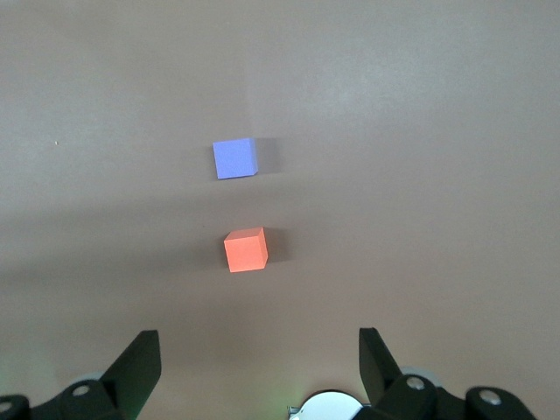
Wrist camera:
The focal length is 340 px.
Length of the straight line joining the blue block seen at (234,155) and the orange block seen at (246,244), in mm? Around 153mm
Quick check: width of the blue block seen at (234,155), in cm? Around 6.6cm
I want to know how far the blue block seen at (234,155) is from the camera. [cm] Around 54.9cm
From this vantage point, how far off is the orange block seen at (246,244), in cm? Around 58.6cm
